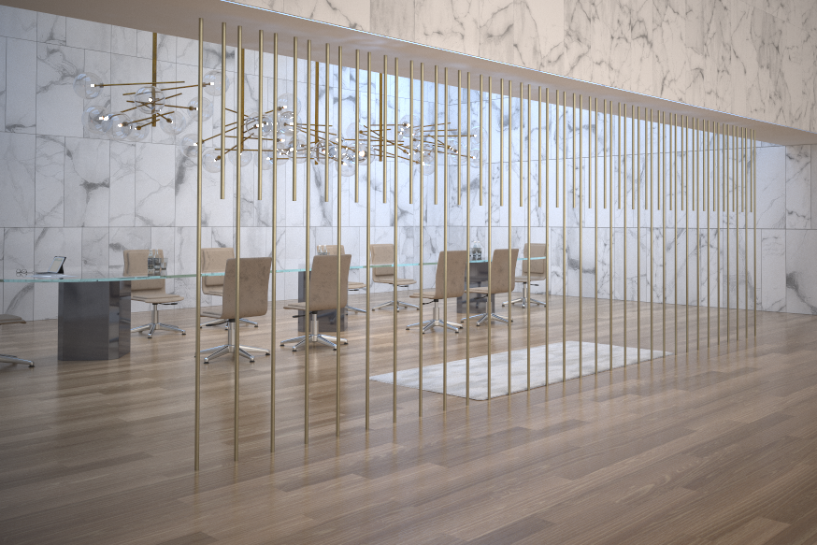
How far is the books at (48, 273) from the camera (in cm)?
763.2
